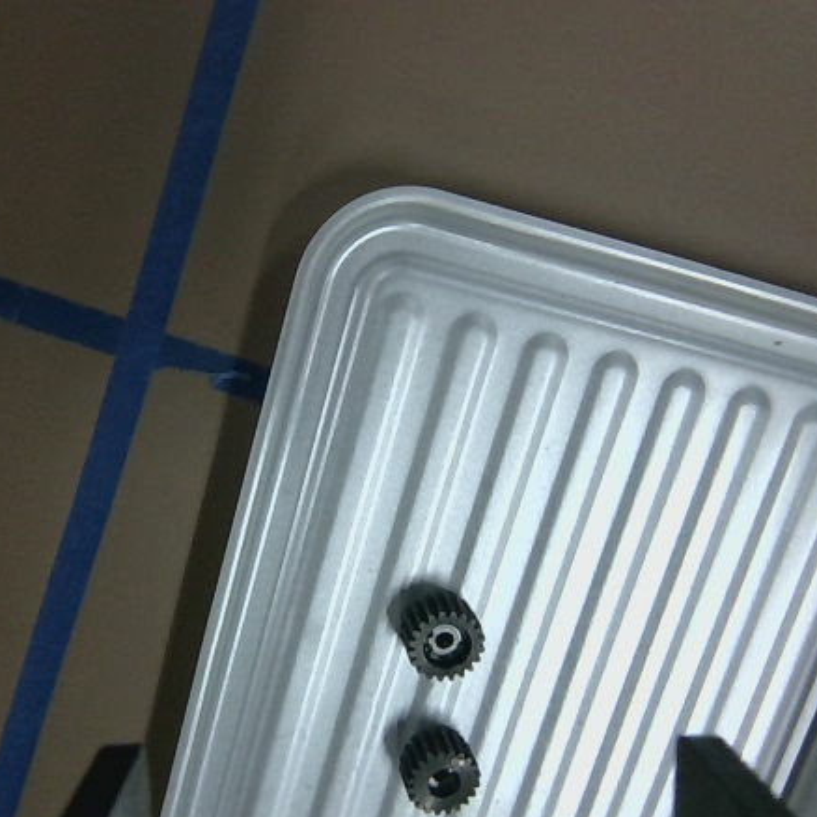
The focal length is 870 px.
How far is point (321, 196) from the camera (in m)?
0.22
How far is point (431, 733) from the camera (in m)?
0.25
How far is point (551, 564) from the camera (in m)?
0.24
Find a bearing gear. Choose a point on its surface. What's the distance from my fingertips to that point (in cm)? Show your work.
Where the fingertips would meet: pixel (405, 760), depth ~ 16.0 cm
Bearing gear: pixel (439, 769), depth ~ 24.2 cm
Forward = object depth - fingertip depth = 24.2 - 16.0 = 8.2 cm
Right of the fingertips ~ 1.5 cm
Down from the fingertips ~ 3.2 cm
Straight-line distance = sqrt(forward**2 + right**2 + down**2) = sqrt(8.2**2 + 1.5**2 + 3.2**2) = 8.9 cm
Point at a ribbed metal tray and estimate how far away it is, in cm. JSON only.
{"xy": [650, 456], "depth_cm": 24.0}
